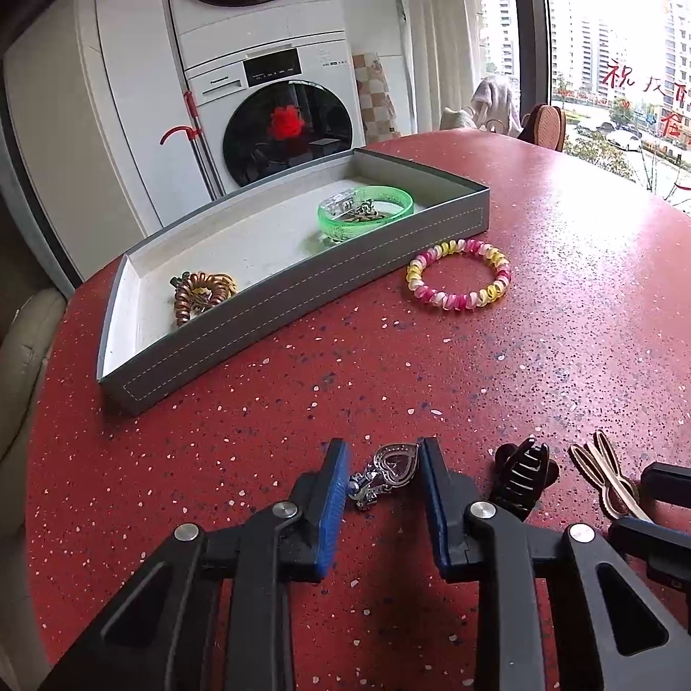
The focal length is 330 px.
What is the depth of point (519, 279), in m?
0.196
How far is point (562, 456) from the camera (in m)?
0.121
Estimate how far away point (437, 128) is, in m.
1.032
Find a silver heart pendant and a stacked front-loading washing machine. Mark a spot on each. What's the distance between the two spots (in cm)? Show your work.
Silver heart pendant: pixel (387, 473), depth ≈ 12.4 cm
Stacked front-loading washing machine: pixel (275, 107), depth ≈ 85.3 cm
Gap in the image plane ≈ 102.9 cm
Depth gap = 85.3 - 12.4 = 72.9 cm
Total distance = √(gap in the image plane² + depth gap²) = √(102.9² + 72.9²) = 126.1 cm
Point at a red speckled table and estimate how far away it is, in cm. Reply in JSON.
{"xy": [594, 346], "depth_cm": 15.6}
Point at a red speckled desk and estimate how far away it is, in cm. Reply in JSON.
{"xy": [567, 330], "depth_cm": 16.5}
